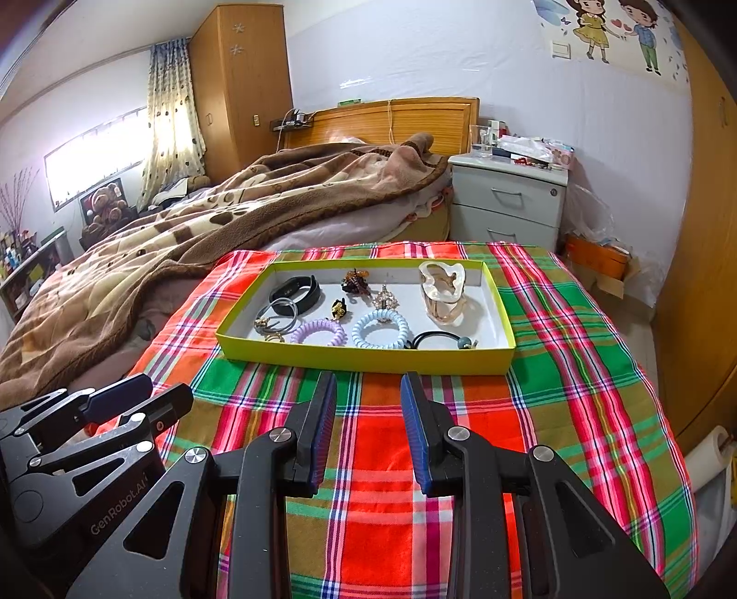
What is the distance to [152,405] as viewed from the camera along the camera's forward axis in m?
0.106

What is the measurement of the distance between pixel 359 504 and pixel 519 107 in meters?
1.447

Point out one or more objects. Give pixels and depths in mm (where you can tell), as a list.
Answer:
- shallow yellow-green tray [369,358]: 229 mm
- brown paw-print blanket [230,208]: 874 mm
- pale blue coil tie [379,329]
- plaid cloth [387,443]: 188 mm
- black hair tie [438,341]
- grey nightstand [506,202]: 775 mm

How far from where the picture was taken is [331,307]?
0.323m

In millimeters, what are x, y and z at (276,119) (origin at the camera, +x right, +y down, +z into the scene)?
(-670, -1415, 1693)

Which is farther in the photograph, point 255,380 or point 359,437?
point 255,380

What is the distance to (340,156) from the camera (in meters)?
1.094

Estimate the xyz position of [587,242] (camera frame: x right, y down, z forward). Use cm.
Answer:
(84.5, -25.7, 81.7)

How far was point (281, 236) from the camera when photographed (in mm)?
592

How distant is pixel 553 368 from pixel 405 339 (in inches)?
5.74

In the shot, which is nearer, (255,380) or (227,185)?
(255,380)

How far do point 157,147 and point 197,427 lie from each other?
8.532ft

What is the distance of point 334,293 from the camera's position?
34.5cm

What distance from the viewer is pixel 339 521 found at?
141 millimetres

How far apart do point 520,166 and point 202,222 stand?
1032 mm

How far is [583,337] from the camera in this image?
0.239 metres

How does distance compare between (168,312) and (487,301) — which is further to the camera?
(168,312)

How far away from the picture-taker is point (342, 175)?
3.415 ft
